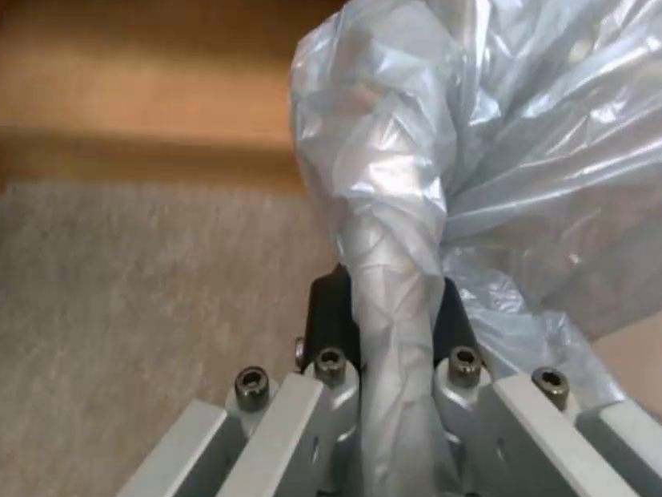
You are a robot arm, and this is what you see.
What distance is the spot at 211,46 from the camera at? approx. 15.2in
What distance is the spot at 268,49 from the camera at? approx. 15.5in
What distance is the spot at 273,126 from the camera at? approx. 14.0in
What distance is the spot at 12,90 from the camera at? approx. 13.5in
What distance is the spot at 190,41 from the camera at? approx. 15.2in
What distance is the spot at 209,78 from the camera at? approx. 14.6in
